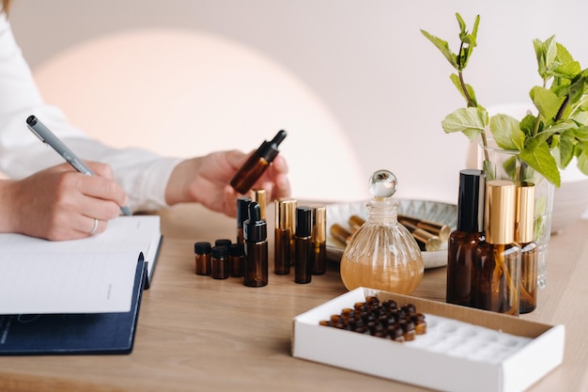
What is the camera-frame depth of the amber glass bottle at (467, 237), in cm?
83.4
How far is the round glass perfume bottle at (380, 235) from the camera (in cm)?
87.8
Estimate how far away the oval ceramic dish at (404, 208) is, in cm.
119.4
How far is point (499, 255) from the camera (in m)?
0.810
